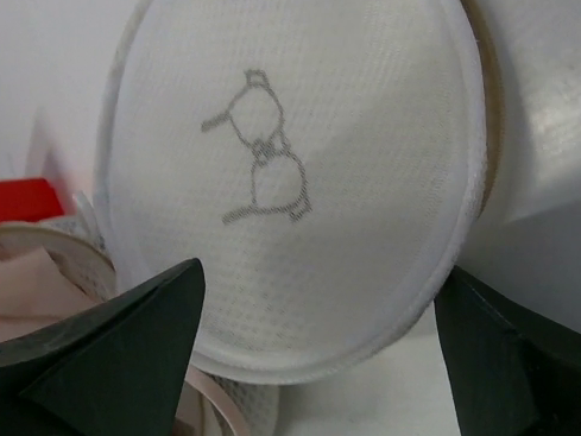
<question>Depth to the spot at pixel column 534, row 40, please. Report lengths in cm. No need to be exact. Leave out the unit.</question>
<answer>11</answer>
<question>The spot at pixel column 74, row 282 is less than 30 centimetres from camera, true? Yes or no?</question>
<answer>yes</answer>
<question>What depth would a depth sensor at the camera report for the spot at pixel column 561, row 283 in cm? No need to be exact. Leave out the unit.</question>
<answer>12</answer>
